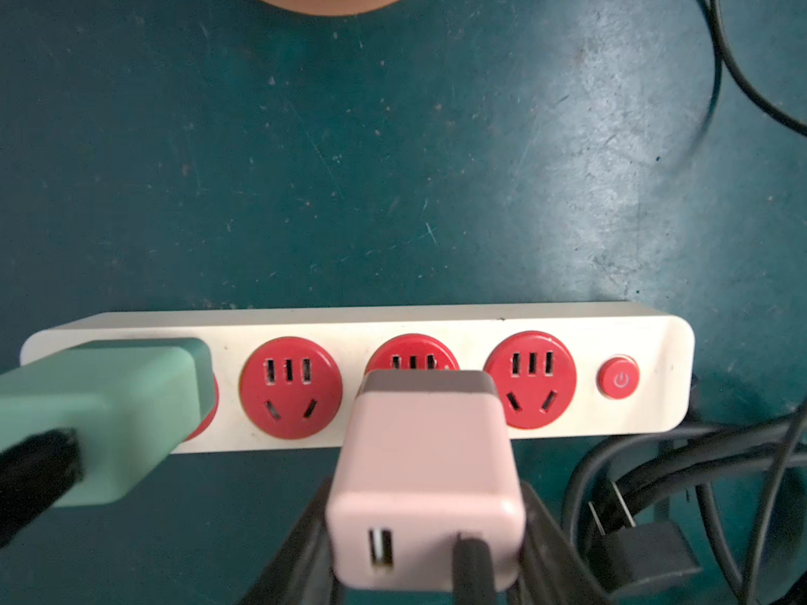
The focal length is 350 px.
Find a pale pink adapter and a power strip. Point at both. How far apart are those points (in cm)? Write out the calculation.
Pale pink adapter: at (427, 485), depth ≈ 7.2 cm
Power strip: at (630, 347), depth ≈ 13.8 cm
Offset in the image plane ≈ 8.1 cm
Depth offset = 13.8 − 7.2 = 6.6 cm
Distance = √(offset in the image plane² + depth offset²) = √(8.1² + 6.6²) = 10.4 cm
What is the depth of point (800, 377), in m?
0.178
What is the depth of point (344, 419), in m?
0.134
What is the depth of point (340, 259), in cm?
15.3
